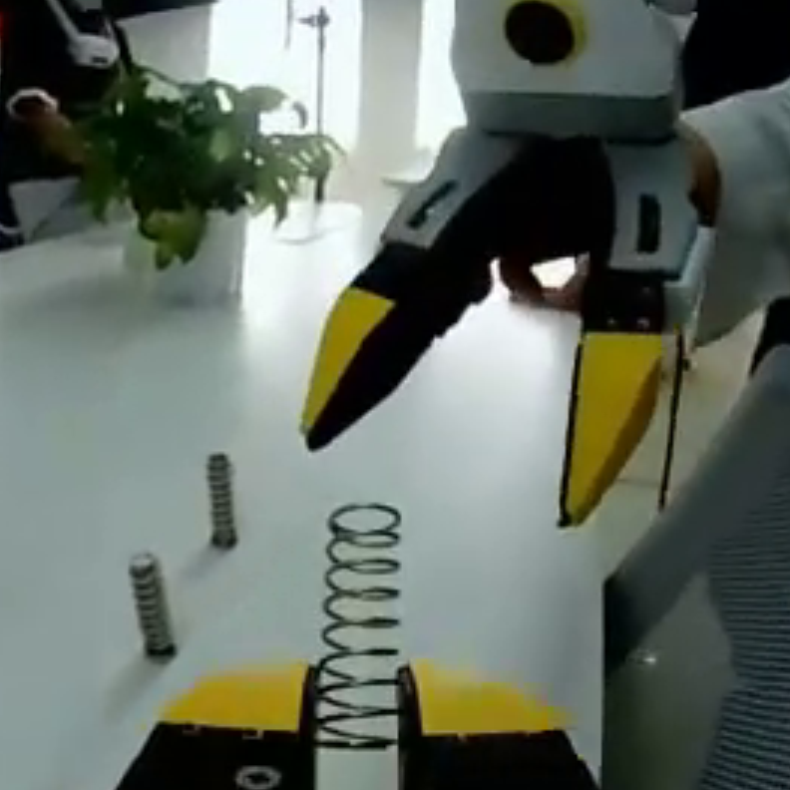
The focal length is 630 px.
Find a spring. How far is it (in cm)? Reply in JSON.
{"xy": [363, 620], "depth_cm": 30.8}
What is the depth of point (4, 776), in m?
0.188
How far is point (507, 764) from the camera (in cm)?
7.4
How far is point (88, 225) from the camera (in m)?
1.406
